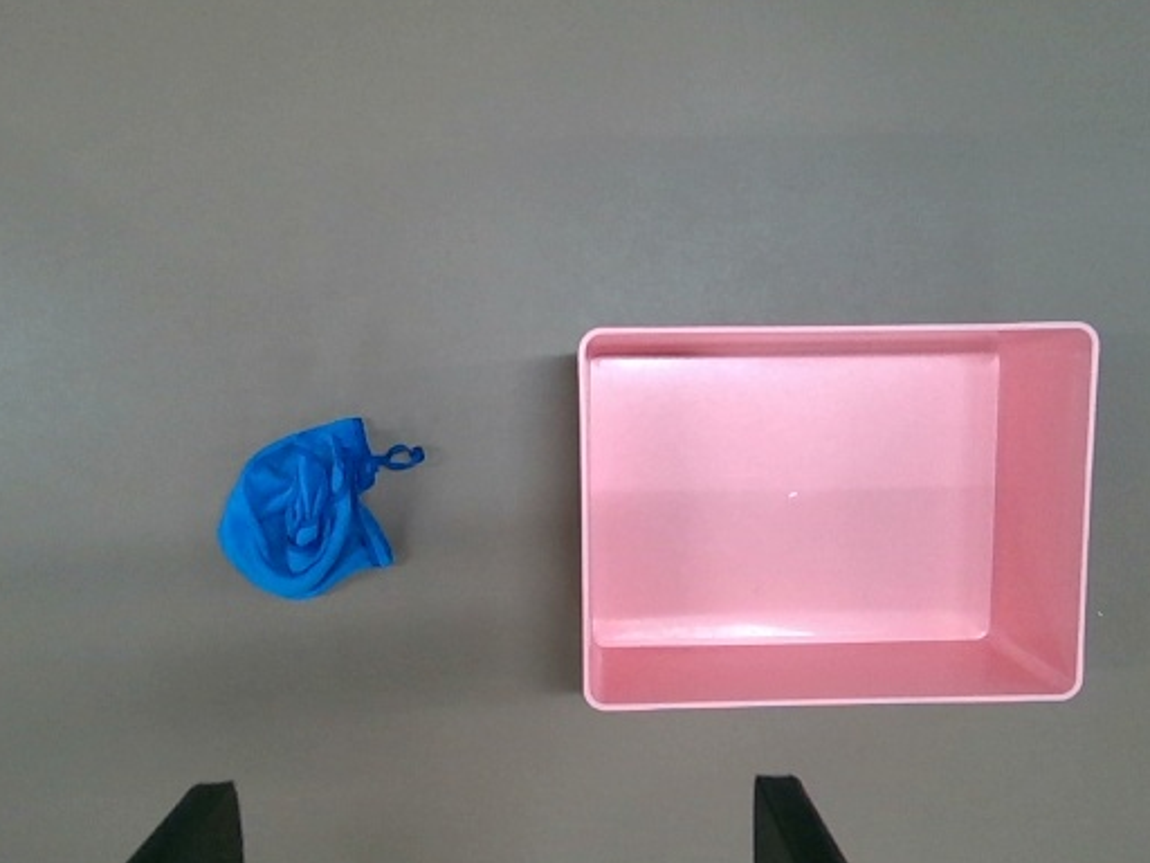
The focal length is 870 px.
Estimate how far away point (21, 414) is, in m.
0.626
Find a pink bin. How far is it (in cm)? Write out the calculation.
Pixel: (832, 513)
Edges: (581, 519), (1087, 513)
Apparent span = √((1087 - 581)² + (519 - 513)²) = 506 px
Actual span ≈ 33.0 cm
Depth = focal length × actual span / apparent span = 870 × 33.0 / 506 = 56.7 cm
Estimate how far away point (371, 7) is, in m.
0.596
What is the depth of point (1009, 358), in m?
0.607
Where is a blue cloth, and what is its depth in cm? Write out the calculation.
Pixel: (297, 524)
Edges: (290, 596), (342, 422)
Apparent span = √((342 - 290)² + (596 - 422)²) = 182 px
Actual span ≈ 12.5 cm
Depth = focal length × actual span / apparent span = 870 × 12.5 / 182 = 59.8 cm
